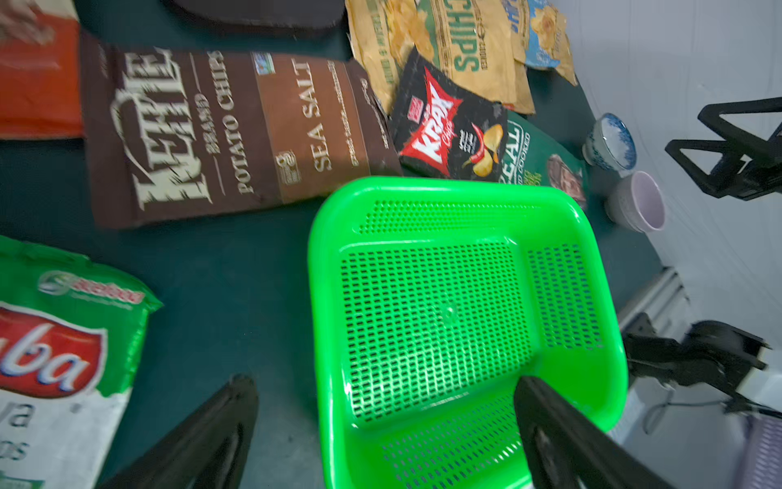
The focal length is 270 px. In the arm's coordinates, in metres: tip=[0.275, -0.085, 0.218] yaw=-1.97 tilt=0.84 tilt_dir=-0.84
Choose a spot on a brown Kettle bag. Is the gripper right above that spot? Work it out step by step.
Brown Kettle bag: at (237, 127)
Spot straight below the gripper: (318, 354)
Gap right in the picture ≈ -0.079 m
Gap up in the picture ≈ 0.198 m
Picture right, in the arm's axes = (cos(yaw), sin(yaw)) = (cos(-1.97), sin(-1.97)) = (-0.389, -0.921)
Picture up, in the arm's axes = (-sin(yaw), cos(yaw)) = (0.921, -0.389)
Move = gap right × picture right + gap up × picture up = -0.079 × (-0.389, -0.921) + 0.198 × (0.921, -0.389) = (0.213, -0.004) m
New position = tip + move = (0.275, -0.085) + (0.213, -0.004) = (0.488, -0.089) m
Distance to move = √(0.213² + (-0.004)²) = 0.213 m
Lined up (within 0.02 m)? 0.213 ≥ 0.02, so no
